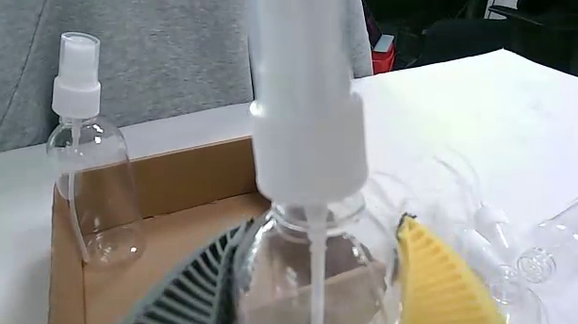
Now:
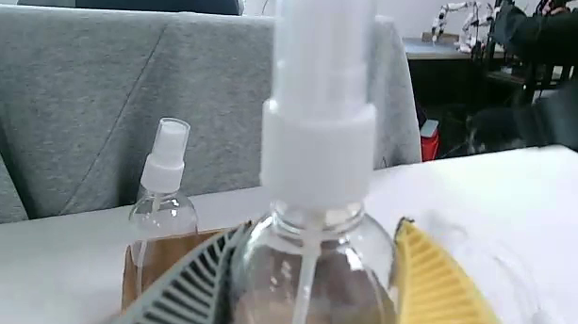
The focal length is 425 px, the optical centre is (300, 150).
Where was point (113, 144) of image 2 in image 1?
[31, 74]
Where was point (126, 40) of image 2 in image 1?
out of view
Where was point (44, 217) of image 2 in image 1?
out of view
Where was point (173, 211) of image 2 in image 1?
[97, 138]
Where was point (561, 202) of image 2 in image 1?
[506, 103]
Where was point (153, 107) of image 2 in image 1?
[70, 29]
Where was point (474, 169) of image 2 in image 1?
[423, 77]
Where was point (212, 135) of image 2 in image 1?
[144, 57]
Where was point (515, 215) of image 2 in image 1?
[461, 119]
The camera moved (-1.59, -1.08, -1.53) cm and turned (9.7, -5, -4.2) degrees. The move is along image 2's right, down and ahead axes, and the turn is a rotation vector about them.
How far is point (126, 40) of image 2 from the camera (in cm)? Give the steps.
Same point in image 1: out of view, so can't triangulate
Estimated depth ≈ 38.3 cm
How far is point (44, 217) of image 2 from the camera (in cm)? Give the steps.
Same point in image 1: out of view, so can't triangulate
Estimated depth ≈ 43.0 cm
